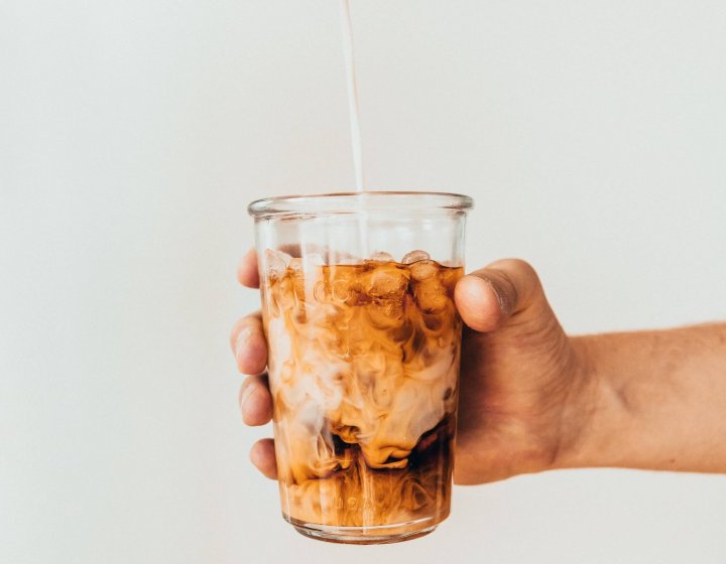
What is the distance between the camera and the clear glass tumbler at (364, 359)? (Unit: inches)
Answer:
19.6
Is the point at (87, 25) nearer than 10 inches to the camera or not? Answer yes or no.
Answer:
no
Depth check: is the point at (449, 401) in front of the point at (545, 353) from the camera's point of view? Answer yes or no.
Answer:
yes
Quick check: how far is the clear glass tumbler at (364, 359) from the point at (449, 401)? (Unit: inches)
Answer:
1.8
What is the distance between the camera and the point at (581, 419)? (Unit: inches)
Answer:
26.7
